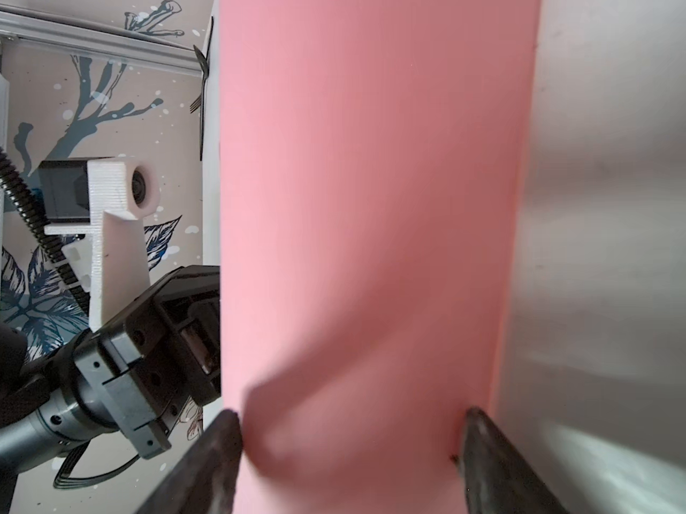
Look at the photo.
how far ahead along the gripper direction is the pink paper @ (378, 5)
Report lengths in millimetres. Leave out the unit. 18
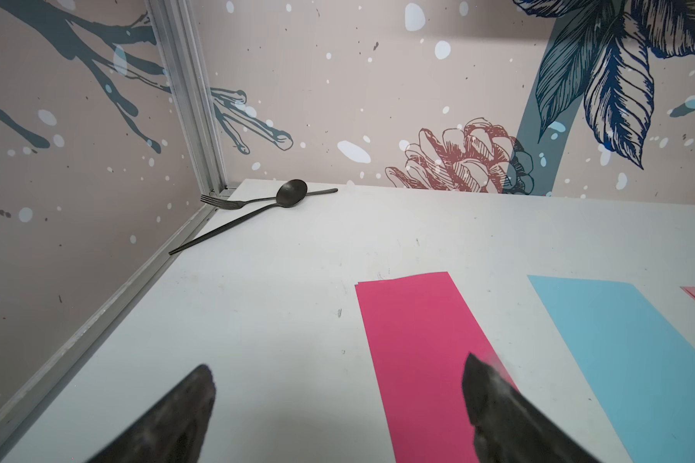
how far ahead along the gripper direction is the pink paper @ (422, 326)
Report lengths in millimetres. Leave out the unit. 113
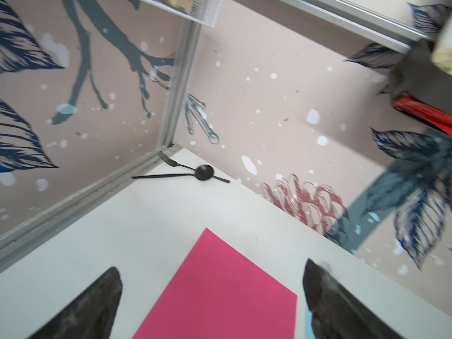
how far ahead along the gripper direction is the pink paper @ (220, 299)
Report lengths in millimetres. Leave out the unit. 122
